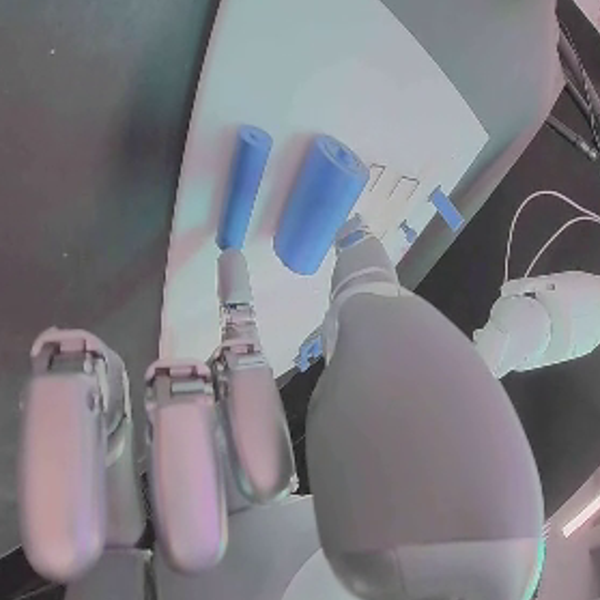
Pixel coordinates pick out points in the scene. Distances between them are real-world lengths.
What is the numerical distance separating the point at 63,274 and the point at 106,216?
29mm

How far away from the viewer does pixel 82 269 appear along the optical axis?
0.106 metres

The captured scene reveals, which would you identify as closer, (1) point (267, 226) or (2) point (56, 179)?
(2) point (56, 179)

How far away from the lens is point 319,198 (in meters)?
0.146

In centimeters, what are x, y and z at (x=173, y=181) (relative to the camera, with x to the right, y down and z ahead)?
(-5.4, -4.1, 11.4)

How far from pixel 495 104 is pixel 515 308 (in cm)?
23.0

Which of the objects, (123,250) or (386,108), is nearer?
(123,250)

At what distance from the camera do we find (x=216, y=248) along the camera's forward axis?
0.157 m

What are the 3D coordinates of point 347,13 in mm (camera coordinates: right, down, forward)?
(19, -98, 102)

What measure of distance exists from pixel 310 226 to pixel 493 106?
0.275 m

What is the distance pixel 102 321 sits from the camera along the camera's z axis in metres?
0.132

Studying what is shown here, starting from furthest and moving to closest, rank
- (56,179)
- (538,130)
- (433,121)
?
(538,130) > (433,121) > (56,179)

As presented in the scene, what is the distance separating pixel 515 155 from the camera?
0.531 m

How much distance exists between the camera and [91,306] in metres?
0.121

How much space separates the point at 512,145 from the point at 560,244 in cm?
29.7

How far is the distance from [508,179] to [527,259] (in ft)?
0.561

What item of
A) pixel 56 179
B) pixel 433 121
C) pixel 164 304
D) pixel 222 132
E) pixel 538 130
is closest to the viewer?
pixel 56 179

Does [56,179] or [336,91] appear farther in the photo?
[336,91]

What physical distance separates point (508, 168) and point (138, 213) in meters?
0.774

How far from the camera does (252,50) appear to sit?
93 millimetres

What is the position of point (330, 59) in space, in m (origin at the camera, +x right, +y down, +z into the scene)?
(0.013, -0.087, 0.115)

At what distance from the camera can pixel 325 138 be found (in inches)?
5.65

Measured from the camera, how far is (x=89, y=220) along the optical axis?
0.315ft
